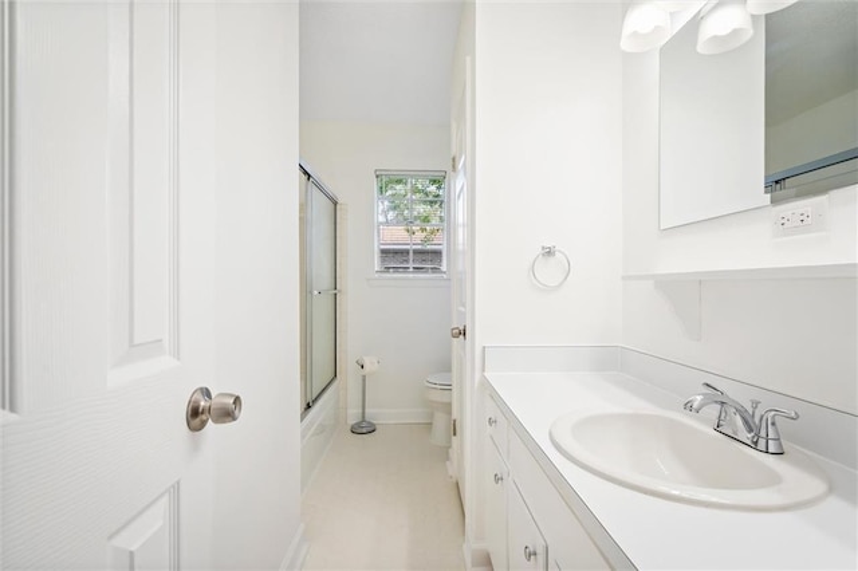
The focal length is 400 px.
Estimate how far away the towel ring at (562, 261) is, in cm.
152.7
